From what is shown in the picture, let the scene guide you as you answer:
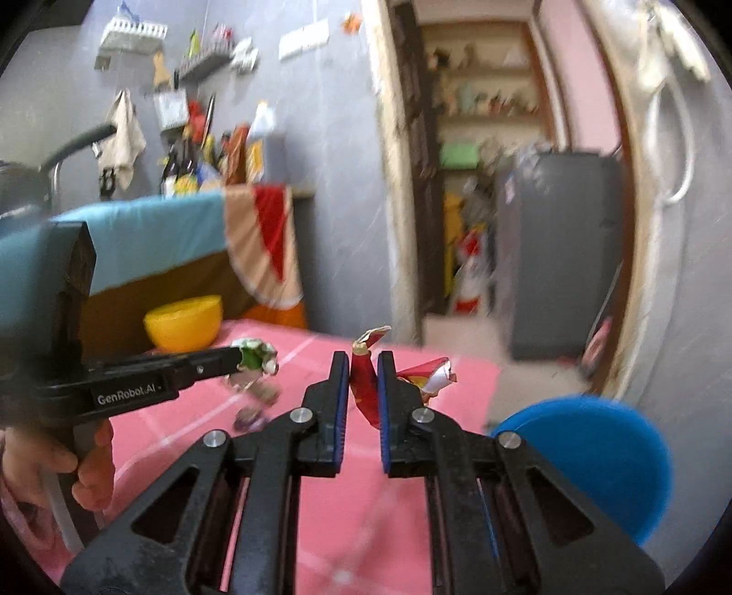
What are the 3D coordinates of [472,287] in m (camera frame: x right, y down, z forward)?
(0.634, -0.022, 1.519)

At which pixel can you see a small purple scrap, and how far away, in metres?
(250, 419), 0.235 metres

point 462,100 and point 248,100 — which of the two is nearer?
point 248,100

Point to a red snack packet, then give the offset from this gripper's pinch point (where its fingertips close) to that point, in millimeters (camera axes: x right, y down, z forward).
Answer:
[366, 389], offset (1, 5, -15)

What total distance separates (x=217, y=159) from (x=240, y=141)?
8.56 inches

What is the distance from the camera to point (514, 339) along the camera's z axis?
1.02 m

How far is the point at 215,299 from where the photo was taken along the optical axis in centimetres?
45.0

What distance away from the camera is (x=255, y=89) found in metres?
0.70

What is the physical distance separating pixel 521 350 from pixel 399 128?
95.9 cm

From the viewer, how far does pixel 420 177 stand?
1.39 meters

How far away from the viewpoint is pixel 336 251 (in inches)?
30.67

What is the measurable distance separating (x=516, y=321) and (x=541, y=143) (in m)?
1.33

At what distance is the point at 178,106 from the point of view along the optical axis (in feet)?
2.21

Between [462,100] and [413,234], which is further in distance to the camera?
[462,100]

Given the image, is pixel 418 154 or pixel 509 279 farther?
pixel 418 154

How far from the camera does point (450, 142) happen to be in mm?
1666

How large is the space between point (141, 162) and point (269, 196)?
23.75 inches

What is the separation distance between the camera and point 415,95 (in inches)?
49.03

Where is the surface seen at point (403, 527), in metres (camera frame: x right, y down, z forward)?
(0.026, 0.146, 0.126)
